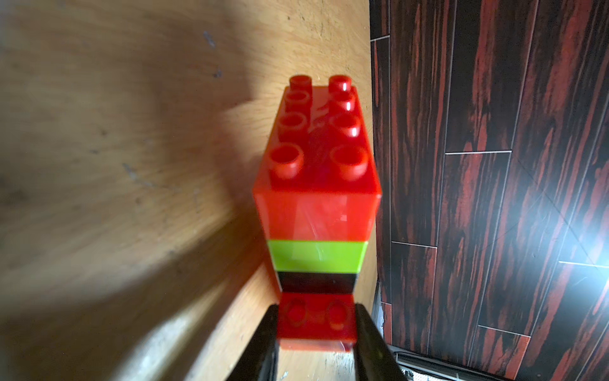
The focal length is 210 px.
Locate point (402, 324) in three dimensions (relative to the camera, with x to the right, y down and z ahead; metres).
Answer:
(0.292, 0.393, 0.680)

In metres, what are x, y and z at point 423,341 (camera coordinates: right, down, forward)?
(0.355, 0.441, 0.672)

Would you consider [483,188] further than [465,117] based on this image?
Yes

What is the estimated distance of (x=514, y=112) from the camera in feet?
1.304

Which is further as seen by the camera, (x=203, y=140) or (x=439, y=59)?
(x=439, y=59)

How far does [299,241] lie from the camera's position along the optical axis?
2.76 inches

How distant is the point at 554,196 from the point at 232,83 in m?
0.607

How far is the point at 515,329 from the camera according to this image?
0.540m

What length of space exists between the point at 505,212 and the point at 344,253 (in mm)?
558

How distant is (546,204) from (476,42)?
12.91 inches

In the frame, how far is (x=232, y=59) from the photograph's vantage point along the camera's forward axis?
0.090m

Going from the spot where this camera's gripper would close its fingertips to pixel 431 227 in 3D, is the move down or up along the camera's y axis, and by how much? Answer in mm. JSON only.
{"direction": "down", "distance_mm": 32}

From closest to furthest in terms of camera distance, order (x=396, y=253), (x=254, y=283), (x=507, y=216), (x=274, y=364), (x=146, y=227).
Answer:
(x=146, y=227) → (x=274, y=364) → (x=254, y=283) → (x=507, y=216) → (x=396, y=253)

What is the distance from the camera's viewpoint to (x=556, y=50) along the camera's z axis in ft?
1.158

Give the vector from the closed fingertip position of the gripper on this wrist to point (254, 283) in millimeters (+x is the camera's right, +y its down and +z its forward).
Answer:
(-29, -6, 15)

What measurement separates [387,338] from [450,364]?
188mm

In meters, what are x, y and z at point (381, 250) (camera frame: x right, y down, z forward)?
(0.201, 0.155, 0.609)

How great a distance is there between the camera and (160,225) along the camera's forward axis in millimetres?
65

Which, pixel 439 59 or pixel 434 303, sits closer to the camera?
pixel 439 59

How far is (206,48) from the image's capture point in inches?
3.08

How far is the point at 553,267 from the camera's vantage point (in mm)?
458

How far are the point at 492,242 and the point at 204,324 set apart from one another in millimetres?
613

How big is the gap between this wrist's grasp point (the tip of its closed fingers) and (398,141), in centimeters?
47.2

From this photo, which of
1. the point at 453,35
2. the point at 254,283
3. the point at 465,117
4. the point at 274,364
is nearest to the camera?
the point at 274,364

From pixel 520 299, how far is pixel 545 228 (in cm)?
18.5

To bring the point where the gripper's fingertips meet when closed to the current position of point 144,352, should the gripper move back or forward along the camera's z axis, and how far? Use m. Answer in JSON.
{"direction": "back", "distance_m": 0.033}

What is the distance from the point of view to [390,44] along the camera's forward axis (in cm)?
43.6
